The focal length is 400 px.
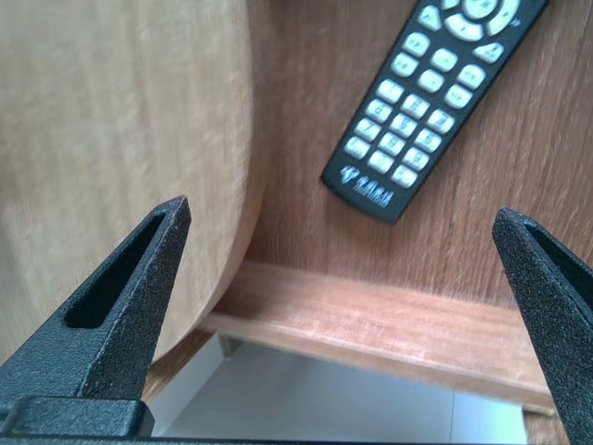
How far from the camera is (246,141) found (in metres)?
0.16

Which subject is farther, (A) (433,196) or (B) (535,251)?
(A) (433,196)

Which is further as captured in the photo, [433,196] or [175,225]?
[433,196]

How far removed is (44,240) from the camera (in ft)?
0.77

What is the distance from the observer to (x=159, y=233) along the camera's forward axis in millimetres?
109

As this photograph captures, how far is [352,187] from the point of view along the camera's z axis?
0.742ft

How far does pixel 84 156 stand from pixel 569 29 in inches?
9.48

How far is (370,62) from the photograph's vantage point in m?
0.22

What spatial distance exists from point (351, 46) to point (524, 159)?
112mm

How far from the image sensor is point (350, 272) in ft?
0.88

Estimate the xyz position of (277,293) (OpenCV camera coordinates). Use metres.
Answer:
(-0.012, 0.045, 0.253)

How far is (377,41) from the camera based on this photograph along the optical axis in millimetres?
215

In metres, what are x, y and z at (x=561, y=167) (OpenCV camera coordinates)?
(0.139, -0.029, 0.203)

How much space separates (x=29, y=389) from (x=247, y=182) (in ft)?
0.38

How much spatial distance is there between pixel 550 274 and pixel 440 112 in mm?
129

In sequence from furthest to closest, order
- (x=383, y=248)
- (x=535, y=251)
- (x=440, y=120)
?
(x=383, y=248) → (x=440, y=120) → (x=535, y=251)

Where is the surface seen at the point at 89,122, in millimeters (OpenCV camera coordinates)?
(-99, -48, 194)

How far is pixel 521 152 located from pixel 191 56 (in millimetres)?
172

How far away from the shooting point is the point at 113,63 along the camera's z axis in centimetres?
17.8

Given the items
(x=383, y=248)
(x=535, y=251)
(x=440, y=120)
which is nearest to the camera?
(x=535, y=251)

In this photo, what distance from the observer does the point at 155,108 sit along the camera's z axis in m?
0.18

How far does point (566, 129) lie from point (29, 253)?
309mm

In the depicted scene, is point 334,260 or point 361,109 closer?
point 361,109
